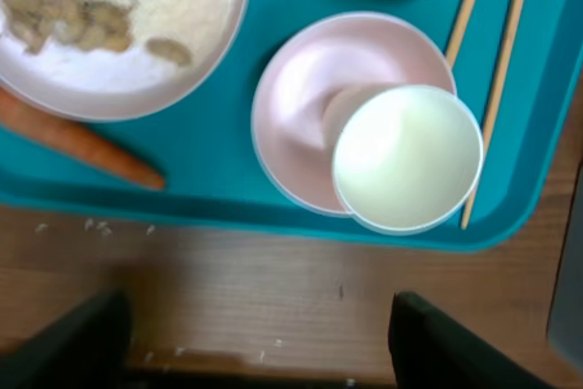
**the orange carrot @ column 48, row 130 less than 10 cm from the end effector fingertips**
No

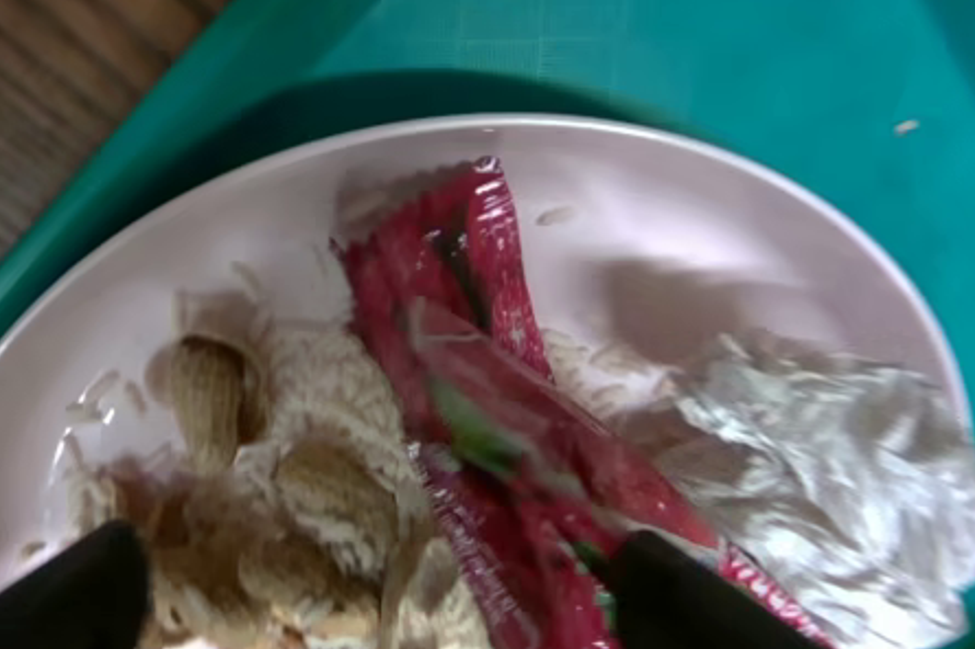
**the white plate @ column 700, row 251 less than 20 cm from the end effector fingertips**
Yes

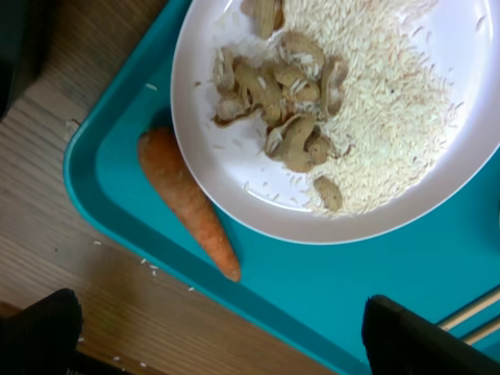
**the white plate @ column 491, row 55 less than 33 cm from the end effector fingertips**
Yes

